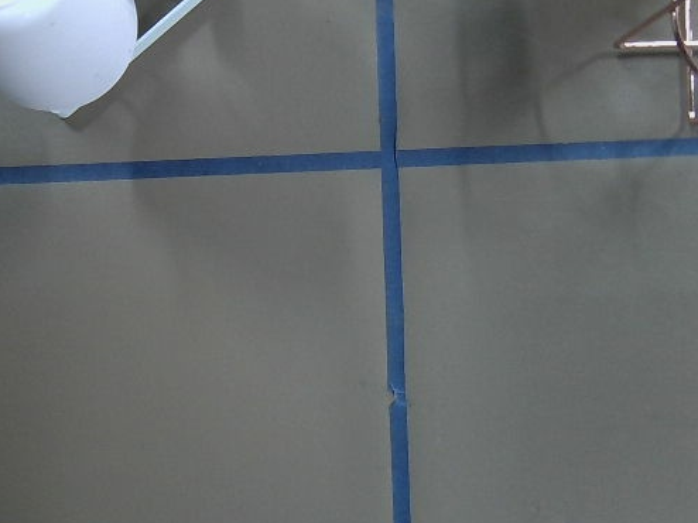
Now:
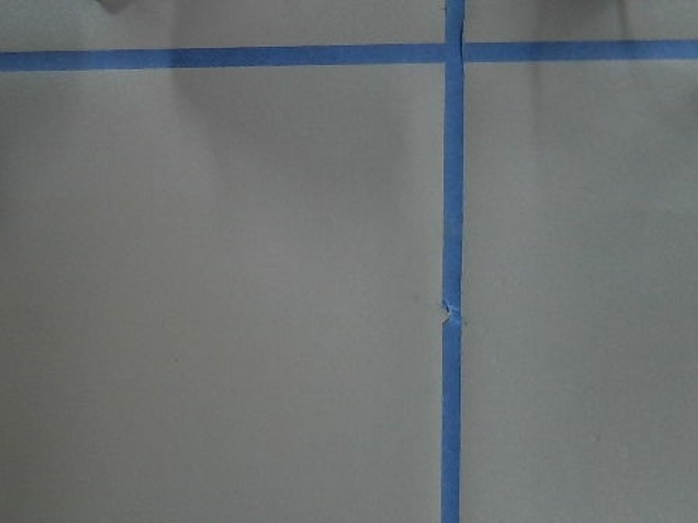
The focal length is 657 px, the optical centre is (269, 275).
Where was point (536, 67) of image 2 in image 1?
[464, 170]
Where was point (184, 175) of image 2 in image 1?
[146, 276]
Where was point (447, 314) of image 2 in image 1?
[393, 397]
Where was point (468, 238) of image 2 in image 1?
[409, 326]
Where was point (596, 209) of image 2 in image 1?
[525, 297]
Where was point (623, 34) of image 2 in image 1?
[542, 138]
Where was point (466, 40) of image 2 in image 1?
[400, 147]
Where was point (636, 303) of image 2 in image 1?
[566, 381]
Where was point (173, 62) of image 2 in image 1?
[133, 174]
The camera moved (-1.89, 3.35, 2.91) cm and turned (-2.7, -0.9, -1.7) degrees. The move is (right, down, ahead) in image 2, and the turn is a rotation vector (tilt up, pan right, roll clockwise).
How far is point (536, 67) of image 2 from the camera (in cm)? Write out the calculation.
In image 1: (464, 170)
Lens distortion: small
Corrected for the turn = (464, 170) rotated by (2.7, 0.9, 1.7) degrees = (481, 143)
Parallax in y = 143 − 67 = 76 px
Pixels from centre = 143 − 275 = -132 px
Depth = (focal length × move down − pixels from centre × move ahead) ÷ parallax = (657 × 3.35 − (-132) × 2.91) ÷ 76 = (2200.95 − (-384.12)) ÷ 76 = 2585.07 ÷ 76 = 34.0 cm
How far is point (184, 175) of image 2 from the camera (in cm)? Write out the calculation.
In image 1: (146, 276)
Lens distortion: small
Corrected for the turn = (146, 276) rotated by (2.7, 0.9, 1.7) degrees = (157, 242)
Parallax in y = 242 − 175 = 67 px
Pixels from centre = 242 − 275 = -33 px
Depth = (focal length × move down − pixels from centre × move ahead) ÷ parallax = (657 × 3.35 − (-33) × 2.91) ÷ 67 = (2200.95 − (-96.03)) ÷ 67 = 2296.98 ÷ 67 = 34.3 cm
